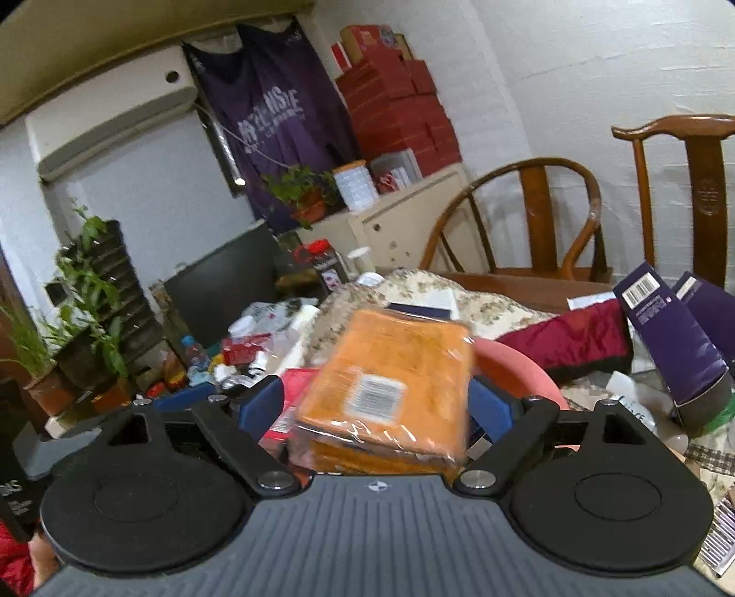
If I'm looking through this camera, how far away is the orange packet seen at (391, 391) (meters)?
About 0.117m
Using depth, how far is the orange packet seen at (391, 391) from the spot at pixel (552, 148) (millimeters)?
About 1354mm
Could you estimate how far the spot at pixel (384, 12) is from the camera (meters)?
About 1.223m
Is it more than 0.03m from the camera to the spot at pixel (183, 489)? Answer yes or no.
Yes
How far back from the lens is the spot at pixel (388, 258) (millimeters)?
About 1178mm
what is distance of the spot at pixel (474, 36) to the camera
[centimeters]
About 105.4cm
